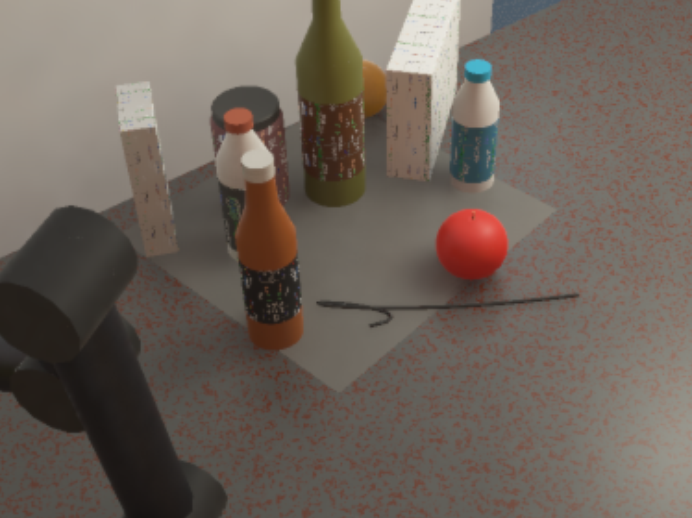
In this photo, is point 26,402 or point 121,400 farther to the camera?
point 26,402

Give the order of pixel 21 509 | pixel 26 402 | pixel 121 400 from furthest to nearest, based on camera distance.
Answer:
pixel 21 509 → pixel 26 402 → pixel 121 400

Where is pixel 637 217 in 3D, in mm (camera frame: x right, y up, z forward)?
(347, 50, 1266)

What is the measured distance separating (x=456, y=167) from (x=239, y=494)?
503mm

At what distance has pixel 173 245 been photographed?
1237 mm

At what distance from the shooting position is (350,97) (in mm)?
1198

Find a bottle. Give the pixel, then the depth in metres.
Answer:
(267, 259), 1.039 metres

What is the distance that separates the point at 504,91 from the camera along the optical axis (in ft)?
4.82

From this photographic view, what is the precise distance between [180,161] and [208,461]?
0.85 meters

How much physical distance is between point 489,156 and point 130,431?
673mm

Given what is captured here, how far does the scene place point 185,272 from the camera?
48.03 inches

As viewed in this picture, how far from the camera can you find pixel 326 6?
1137mm

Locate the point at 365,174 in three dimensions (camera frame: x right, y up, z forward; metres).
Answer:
(0.024, 0.104, 1.309)

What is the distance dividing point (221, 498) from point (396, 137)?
0.58 metres

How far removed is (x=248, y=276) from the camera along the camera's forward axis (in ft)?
3.49

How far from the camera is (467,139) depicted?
125.6 cm

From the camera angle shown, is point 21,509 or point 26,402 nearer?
point 26,402

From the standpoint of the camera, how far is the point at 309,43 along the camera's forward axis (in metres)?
1.17
